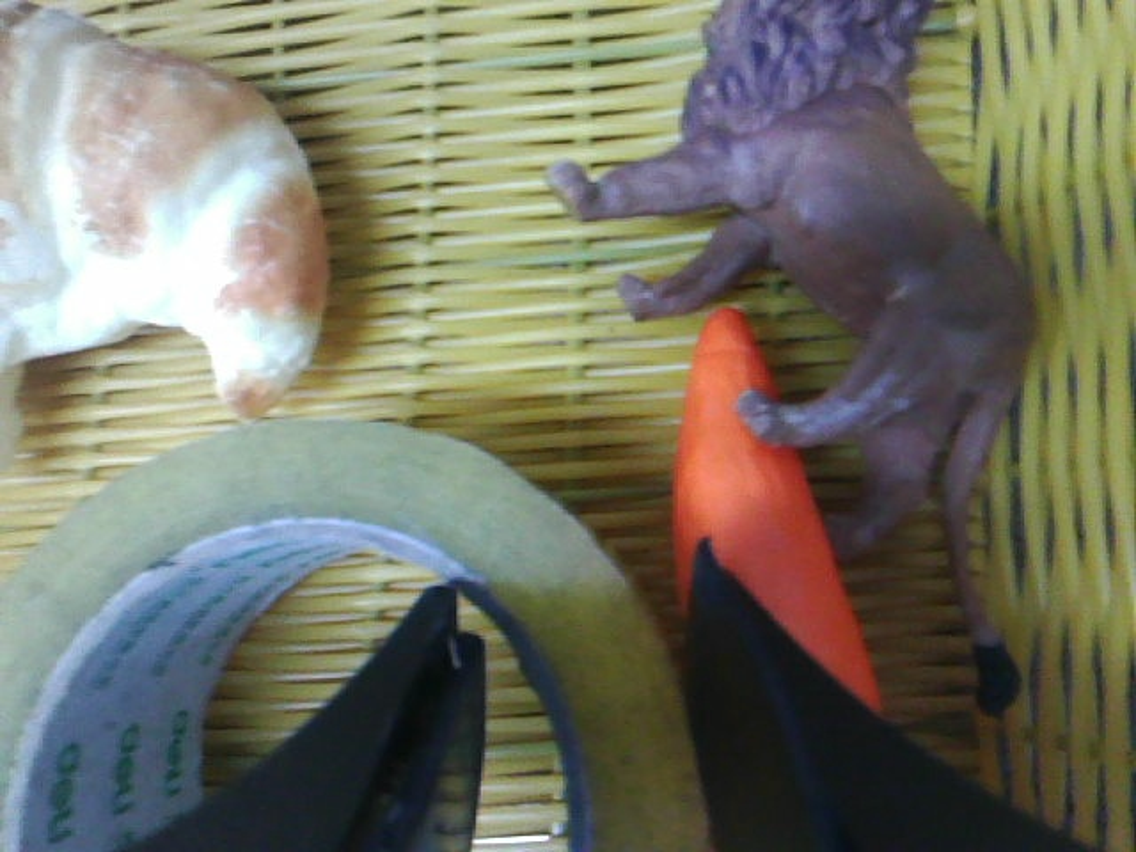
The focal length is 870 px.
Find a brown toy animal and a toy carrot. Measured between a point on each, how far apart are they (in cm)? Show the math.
Brown toy animal: pixel (799, 141), depth ≈ 14.3 cm
Toy carrot: pixel (742, 496), depth ≈ 14.3 cm
Offset across the image ≈ 5.9 cm
Depth offset = 14.3 − 14.3 = 0.0 cm
Distance = √(offset across the image² + depth offset²) = √(5.9² + 0.0²) = 5.9 cm
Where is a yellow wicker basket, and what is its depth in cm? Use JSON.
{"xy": [480, 327], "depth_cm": 18.0}
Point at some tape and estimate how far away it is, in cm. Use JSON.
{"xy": [125, 613], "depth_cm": 12.8}
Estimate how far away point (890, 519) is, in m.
0.153
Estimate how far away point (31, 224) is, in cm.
15.2
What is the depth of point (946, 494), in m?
0.156
